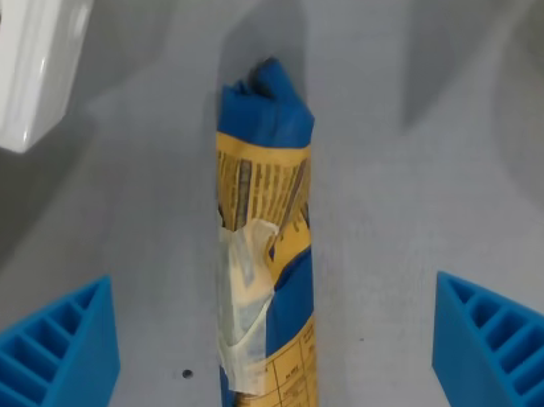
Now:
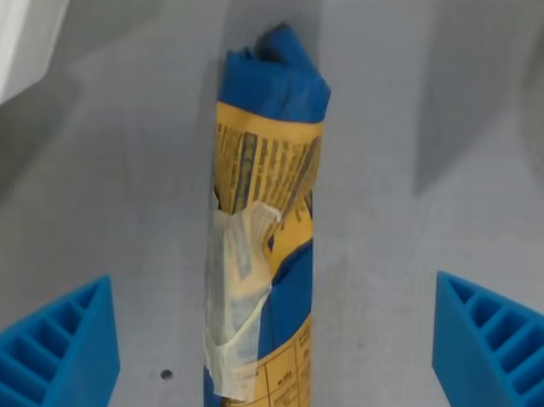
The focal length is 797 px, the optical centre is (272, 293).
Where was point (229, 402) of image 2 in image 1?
[243, 396]
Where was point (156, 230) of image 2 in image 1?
[170, 245]
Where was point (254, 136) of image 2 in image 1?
[249, 162]
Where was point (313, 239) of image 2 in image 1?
[311, 246]
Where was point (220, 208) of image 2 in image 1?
[224, 225]
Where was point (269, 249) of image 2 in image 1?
[270, 258]
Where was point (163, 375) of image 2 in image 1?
[184, 375]
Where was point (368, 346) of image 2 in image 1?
[368, 340]
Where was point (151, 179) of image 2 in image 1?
[163, 200]
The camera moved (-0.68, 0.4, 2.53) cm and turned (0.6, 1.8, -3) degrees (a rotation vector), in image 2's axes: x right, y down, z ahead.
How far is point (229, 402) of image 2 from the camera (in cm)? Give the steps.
Match in image 1: (243, 396)
Lens distortion: small
With the camera's turn undone = (243, 396) rotated by (-0.6, -1.8, 3) degrees = (212, 402)
Shift in x = 212 - 229 = -17 px
Pixels from centre = 212 - 272 = -60 px
Depth = (focal length × move right - pixels from centre × move ahead) / shift = (797 × (-0.68) - (-60) × 2.53) / (-17) = (-541.96 - (-151.8)) / (-17) = -390.16 / (-17) = 23.0 cm
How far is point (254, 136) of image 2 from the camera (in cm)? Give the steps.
Match in image 1: (249, 162)
Lens distortion: small
With the camera's turn undone = (249, 162) rotated by (-0.6, -1.8, 3) degrees = (231, 169)
Shift in y = 169 - 136 = 33 px
Pixels from centre = 169 - 293 = -124 px
Depth = (focal length × move down - pixels from centre × move ahead) / shift = (797 × 0.4 - (-124) × 2.53) / 33 = (318.8 - (-313.72)) / 33 = 632.52 / 33 = 19.2 cm
